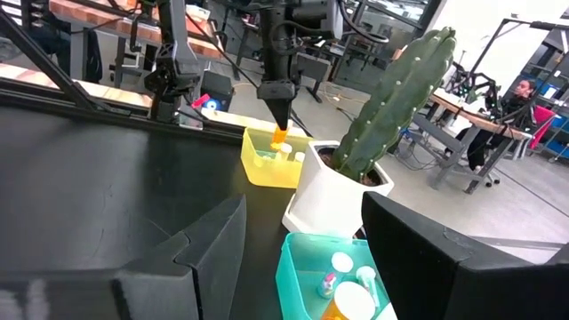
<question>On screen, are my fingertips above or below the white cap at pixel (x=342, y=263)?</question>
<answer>Above</answer>
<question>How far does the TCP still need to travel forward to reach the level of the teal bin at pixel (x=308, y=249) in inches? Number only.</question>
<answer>8.9</answer>
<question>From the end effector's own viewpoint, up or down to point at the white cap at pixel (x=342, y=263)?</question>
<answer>down</answer>
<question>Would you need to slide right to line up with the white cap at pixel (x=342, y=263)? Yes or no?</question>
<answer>Yes</answer>
